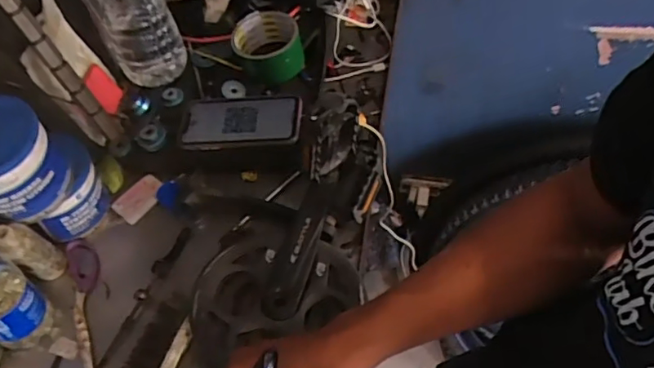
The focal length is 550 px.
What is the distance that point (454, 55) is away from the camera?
1036mm

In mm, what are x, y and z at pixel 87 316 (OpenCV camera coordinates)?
(-272, 151, 612)

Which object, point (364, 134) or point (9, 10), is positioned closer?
point (9, 10)

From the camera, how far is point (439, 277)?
1.418ft

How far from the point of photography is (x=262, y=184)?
0.702m

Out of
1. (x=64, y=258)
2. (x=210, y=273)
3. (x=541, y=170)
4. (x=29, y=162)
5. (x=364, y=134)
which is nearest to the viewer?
(x=29, y=162)

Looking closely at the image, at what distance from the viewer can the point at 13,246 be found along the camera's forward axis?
21.55 inches

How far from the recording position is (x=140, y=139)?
0.677m

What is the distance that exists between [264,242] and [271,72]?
0.237 meters

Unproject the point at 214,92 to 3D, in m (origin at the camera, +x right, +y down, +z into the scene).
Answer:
(-0.156, -0.125, 0.759)

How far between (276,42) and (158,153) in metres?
0.222

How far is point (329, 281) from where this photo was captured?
1.935 feet

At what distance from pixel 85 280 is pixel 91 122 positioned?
186 millimetres

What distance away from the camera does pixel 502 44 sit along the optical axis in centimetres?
101.2

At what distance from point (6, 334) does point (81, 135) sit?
0.801 feet

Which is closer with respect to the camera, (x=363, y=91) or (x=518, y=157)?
(x=363, y=91)

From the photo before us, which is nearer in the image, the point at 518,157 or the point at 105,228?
the point at 105,228

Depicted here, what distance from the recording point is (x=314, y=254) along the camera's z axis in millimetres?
600

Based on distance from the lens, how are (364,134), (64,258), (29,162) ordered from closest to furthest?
1. (29,162)
2. (64,258)
3. (364,134)

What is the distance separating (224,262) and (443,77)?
0.652 metres

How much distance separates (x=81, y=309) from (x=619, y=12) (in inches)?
36.81

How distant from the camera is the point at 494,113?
3.755 ft

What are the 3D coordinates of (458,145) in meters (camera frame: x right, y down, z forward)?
(0.283, -0.082, 1.210)
